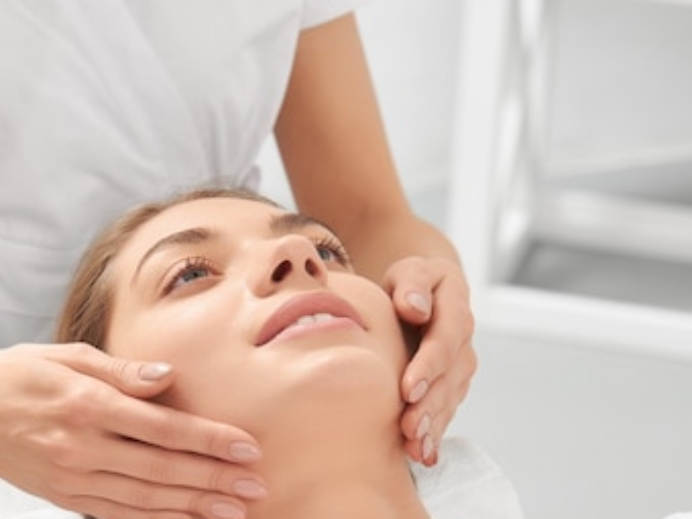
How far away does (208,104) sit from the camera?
162 centimetres

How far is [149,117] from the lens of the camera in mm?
1593

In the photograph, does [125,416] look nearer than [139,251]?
Yes

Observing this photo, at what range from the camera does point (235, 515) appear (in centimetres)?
134

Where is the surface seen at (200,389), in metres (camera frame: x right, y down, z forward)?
(-0.10, 0.09, 1.41)

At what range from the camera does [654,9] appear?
3.82 metres

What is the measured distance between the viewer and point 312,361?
1.40 meters

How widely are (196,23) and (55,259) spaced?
0.21 meters

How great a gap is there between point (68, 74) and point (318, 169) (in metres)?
0.30

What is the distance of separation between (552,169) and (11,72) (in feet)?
7.44

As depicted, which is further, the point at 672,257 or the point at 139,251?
the point at 672,257

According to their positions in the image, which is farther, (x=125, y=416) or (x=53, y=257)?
(x=53, y=257)

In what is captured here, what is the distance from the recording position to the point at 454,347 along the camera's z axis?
149 centimetres

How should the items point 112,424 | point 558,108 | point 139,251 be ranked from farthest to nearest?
point 558,108, point 139,251, point 112,424

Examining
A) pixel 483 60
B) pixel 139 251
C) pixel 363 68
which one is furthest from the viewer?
pixel 483 60

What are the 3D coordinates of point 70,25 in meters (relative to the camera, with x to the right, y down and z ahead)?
(-0.20, -0.17, 1.53)

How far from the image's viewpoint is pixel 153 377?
133 cm

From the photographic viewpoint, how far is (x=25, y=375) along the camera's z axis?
1.27m

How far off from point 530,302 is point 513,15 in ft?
1.38

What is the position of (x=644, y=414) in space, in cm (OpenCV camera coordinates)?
(42, 22, 287)

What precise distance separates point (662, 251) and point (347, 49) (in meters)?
1.65

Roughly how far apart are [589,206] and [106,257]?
1959 millimetres

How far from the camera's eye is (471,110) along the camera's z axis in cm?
301
